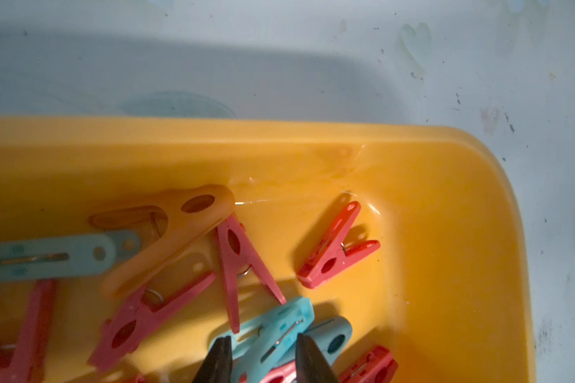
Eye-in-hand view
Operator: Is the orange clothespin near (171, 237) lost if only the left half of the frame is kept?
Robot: no
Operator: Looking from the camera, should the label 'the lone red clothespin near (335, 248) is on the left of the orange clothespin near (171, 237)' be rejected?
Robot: yes
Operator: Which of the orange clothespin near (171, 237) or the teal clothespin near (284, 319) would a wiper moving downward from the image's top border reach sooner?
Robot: the orange clothespin
